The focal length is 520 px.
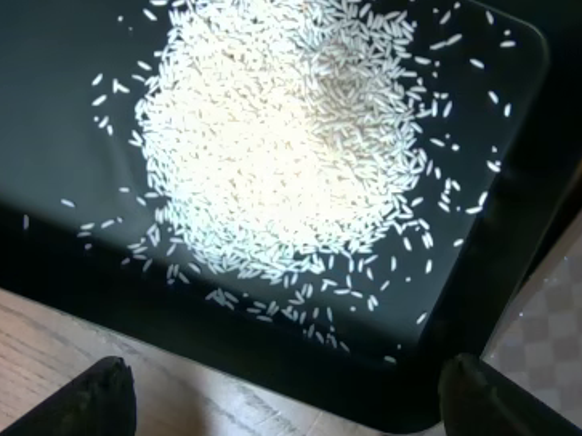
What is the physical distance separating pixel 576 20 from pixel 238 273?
172mm

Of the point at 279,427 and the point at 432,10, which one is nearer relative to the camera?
the point at 432,10

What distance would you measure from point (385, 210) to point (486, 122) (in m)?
0.057

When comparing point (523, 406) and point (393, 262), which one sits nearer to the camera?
point (523, 406)

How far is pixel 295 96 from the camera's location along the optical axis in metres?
0.221

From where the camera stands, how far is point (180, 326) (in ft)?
0.740

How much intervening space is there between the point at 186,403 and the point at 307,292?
8.5 cm

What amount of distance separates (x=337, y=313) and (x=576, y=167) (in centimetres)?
11.7

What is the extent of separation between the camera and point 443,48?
217 millimetres

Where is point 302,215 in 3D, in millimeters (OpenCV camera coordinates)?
(5, -1, 233)

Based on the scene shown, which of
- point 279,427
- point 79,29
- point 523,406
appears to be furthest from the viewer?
point 279,427

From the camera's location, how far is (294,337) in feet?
0.807

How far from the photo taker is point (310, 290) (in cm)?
24.2

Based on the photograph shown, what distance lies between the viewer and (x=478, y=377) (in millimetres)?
84

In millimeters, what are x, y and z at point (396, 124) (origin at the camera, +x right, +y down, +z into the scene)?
(45, -41, 224)

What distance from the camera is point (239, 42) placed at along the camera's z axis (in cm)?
21.7

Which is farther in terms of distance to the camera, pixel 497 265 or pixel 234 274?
pixel 234 274

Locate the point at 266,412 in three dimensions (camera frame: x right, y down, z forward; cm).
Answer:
(-1.2, 9.6, 26.1)

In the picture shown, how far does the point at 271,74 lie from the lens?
21.9 centimetres

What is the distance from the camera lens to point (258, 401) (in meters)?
0.260

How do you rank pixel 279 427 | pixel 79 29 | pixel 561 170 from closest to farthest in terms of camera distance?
1. pixel 561 170
2. pixel 79 29
3. pixel 279 427

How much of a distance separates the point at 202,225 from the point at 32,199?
80 mm

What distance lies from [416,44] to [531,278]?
4.61 inches
